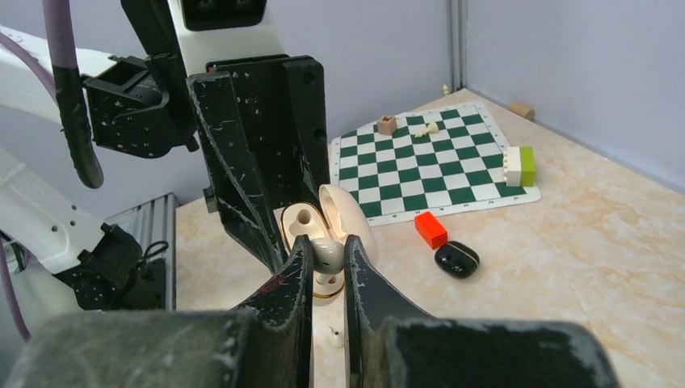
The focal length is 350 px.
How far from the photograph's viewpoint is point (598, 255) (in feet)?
1.41

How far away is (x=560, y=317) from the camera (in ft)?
1.26

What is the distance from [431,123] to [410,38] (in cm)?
21.3

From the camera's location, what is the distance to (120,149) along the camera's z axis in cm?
29.0

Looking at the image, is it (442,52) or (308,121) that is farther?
(442,52)

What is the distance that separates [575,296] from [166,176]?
0.75 metres

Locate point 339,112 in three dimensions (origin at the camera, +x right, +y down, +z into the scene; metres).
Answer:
(-0.007, -0.195, 0.814)

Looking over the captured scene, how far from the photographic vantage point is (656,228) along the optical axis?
17.31 inches

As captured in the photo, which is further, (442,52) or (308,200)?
(442,52)

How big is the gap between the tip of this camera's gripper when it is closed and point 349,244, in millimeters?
20

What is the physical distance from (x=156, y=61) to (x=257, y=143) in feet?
0.38

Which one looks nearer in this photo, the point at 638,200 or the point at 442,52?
the point at 638,200

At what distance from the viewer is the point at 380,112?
0.85 m

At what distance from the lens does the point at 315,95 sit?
20.0 cm

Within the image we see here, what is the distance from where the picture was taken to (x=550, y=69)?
0.62 metres

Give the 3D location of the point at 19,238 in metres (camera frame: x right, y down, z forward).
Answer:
(-0.354, 0.046, 0.378)

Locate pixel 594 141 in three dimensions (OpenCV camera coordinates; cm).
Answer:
(43.1, -9.5, 59.3)

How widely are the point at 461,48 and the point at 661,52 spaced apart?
415mm

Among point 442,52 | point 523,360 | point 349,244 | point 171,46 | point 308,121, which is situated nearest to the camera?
point 523,360

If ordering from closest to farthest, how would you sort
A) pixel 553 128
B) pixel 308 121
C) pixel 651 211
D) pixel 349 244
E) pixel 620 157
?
1. pixel 349 244
2. pixel 308 121
3. pixel 651 211
4. pixel 620 157
5. pixel 553 128

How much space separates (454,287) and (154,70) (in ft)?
1.30

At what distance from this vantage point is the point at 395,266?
487 millimetres

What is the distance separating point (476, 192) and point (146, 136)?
465mm

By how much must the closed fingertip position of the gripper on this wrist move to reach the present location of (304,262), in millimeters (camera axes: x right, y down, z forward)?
(-8, 0, -39)

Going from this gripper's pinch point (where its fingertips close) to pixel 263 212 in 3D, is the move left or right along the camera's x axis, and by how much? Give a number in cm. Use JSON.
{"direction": "left", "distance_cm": 3.8}

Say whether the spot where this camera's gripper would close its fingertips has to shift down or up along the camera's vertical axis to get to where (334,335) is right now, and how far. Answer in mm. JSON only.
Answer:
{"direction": "down", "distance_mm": 151}

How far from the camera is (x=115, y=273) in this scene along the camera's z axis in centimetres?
43.6
